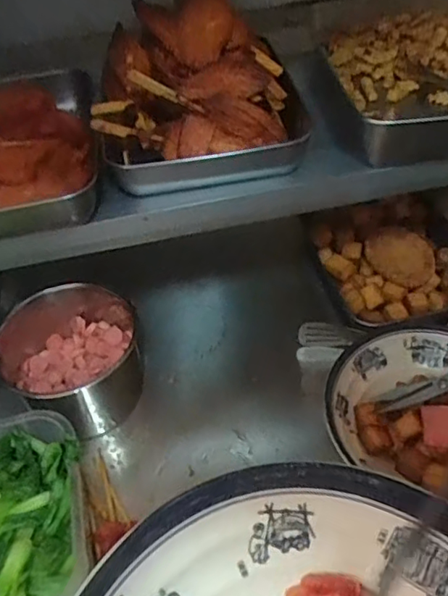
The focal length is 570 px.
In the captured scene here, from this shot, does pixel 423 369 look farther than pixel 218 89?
Yes

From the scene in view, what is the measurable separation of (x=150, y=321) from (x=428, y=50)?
469 millimetres

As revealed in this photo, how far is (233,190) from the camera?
0.527 m

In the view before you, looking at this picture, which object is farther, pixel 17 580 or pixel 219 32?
pixel 219 32

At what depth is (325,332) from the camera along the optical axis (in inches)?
27.06

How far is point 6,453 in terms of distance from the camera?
0.540 meters

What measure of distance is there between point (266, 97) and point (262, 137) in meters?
0.057

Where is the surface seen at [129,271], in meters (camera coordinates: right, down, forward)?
(-0.128, -0.037, 0.770)

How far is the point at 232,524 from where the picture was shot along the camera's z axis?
0.855 ft

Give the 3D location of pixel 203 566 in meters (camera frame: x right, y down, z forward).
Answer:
(-0.009, 0.120, 0.257)

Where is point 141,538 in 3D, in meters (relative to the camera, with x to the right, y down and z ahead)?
(-0.034, 0.098, 0.236)

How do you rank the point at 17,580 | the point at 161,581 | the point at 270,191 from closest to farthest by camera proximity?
the point at 161,581, the point at 17,580, the point at 270,191

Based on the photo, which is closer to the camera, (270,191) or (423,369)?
(270,191)

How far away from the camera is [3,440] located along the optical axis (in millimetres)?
543

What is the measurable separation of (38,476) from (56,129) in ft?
1.076

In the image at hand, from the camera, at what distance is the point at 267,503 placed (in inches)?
10.36

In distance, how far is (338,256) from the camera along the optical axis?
29.06 inches

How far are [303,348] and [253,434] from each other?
132 millimetres

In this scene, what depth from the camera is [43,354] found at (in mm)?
685

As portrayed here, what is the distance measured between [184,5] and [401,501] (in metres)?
0.503

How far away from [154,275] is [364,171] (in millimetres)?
358

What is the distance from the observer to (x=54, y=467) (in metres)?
0.506

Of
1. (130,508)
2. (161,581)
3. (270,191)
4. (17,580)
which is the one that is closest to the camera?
(161,581)
